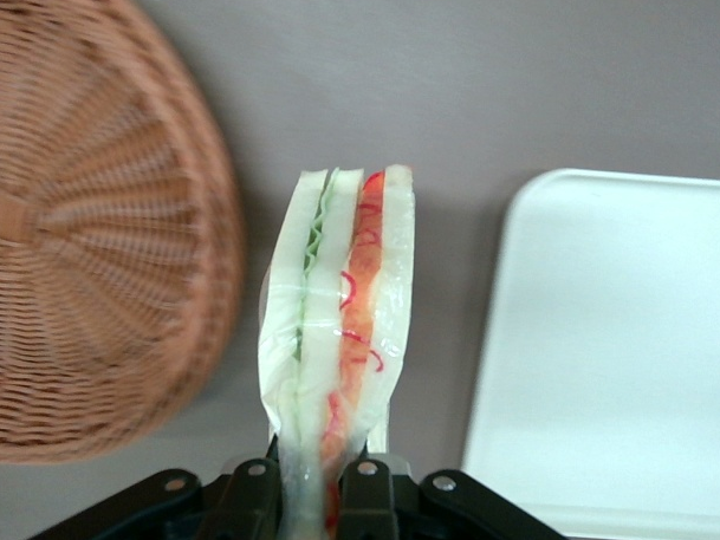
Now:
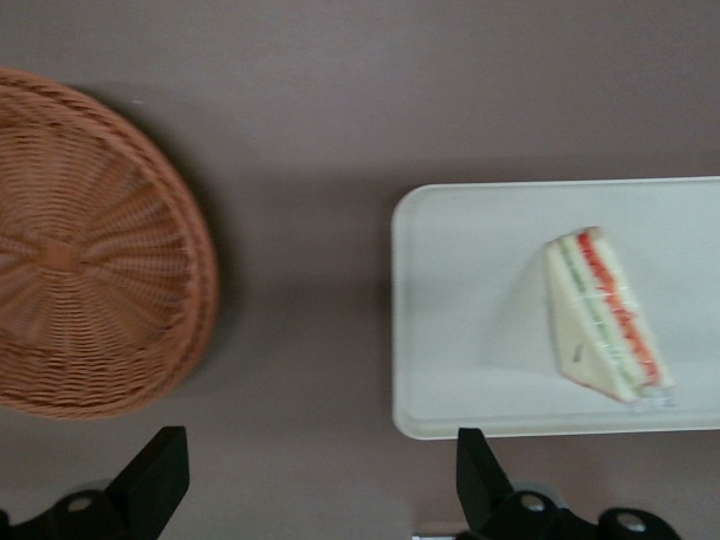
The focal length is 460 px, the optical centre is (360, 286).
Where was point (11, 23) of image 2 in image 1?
out of view
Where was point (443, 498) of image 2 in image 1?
out of view
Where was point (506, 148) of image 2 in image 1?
[688, 126]
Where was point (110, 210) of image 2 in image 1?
[90, 156]
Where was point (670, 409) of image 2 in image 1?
out of view
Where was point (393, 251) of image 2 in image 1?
[495, 261]
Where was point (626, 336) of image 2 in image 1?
out of view
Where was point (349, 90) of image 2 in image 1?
[472, 12]
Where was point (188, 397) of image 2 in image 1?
[173, 439]
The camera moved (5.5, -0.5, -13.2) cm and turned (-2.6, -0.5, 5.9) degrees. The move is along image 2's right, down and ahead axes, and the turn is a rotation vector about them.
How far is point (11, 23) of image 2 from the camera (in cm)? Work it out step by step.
Same point in image 1: out of view, so can't triangulate
Estimated depth ≈ 35.0 cm
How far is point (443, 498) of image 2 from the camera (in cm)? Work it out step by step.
Same point in image 1: out of view, so can't triangulate
Estimated depth ≈ 52.5 cm
